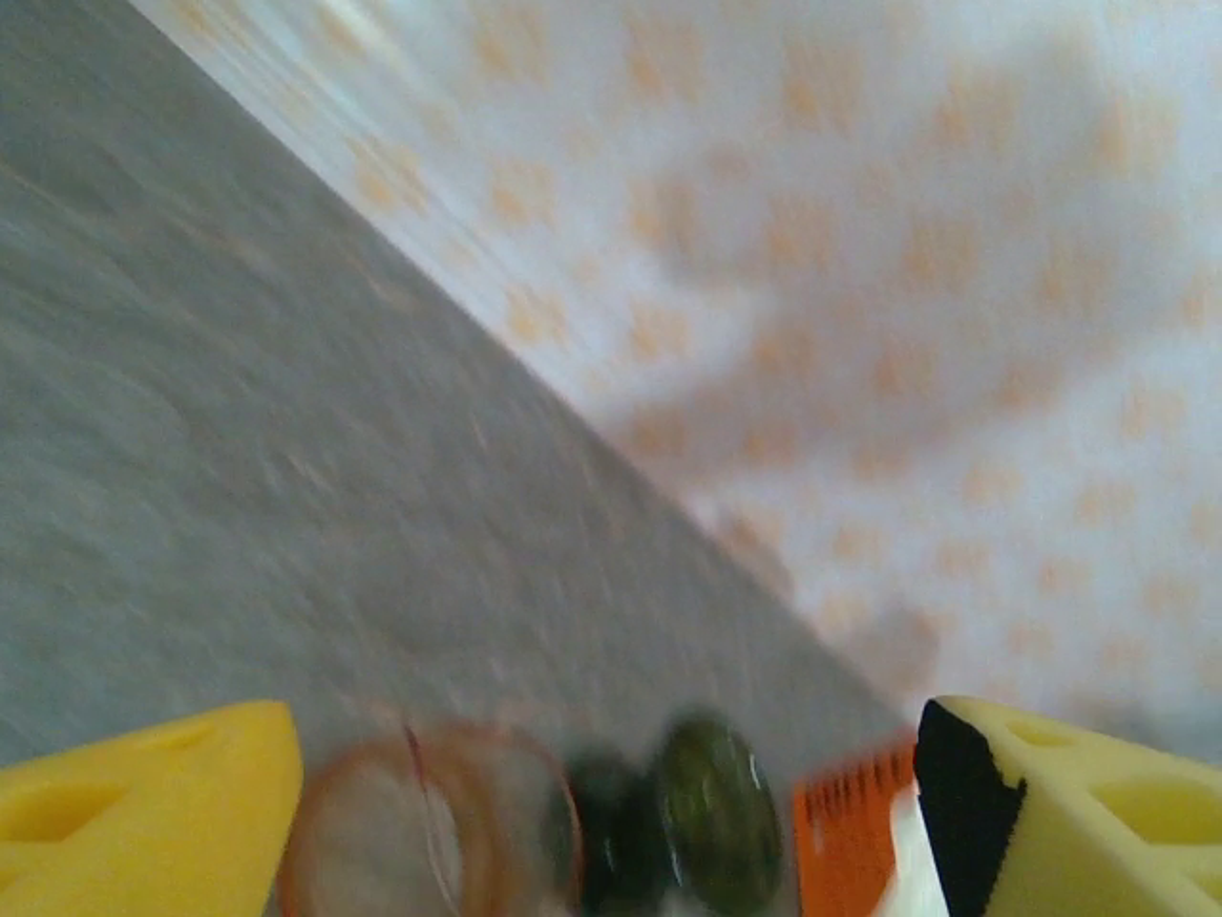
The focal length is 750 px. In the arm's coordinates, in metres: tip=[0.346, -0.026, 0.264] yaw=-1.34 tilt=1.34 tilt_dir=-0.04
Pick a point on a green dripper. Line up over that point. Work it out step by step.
Green dripper: pixel (722, 812)
Where the gripper would land: below the image
Gap right in the image ~ 0.298 m
Gap up in the image ~ 0.109 m
Image right, in the arm's axes = (cos(yaw), sin(yaw)) = (cos(-1.34), sin(-1.34)) = (0.229, -0.973)
Image up, in the arm's axes = (-sin(yaw), cos(yaw)) = (0.973, 0.229)
Move = gap right * image right + gap up * image up = 0.298 * (0.229, -0.973) + 0.109 * (0.973, 0.229) = (0.174, -0.265) m
New position = tip + move = (0.346, -0.026) + (0.174, -0.265) = (0.520, -0.291) m
Length of the move = sqrt(0.174**2 + (-0.265)**2) = 0.317 m
Already lined up (within 0.02 m)? 0.317 >= 0.02, so no
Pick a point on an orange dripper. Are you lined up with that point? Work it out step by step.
Orange dripper: pixel (430, 824)
Where the gripper would land: below the image
Gap right in the image ~ 0.151 m
Gap up in the image ~ 0.080 m
Image right, in the arm's axes = (cos(yaw), sin(yaw)) = (cos(-1.34), sin(-1.34)) = (0.229, -0.973)
Image up, in the arm's axes = (-sin(yaw), cos(yaw)) = (0.973, 0.229)
Move = gap right * image right + gap up * image up = 0.151 * (0.229, -0.973) + 0.080 * (0.973, 0.229) = (0.112, -0.129) m
New position = tip + move = (0.346, -0.026) + (0.112, -0.129) = (0.458, -0.155) m
Length of the move = sqrt(0.112**2 + (-0.129)**2) = 0.171 m
Lined up (within 0.02 m)? 0.171 >= 0.02, so no
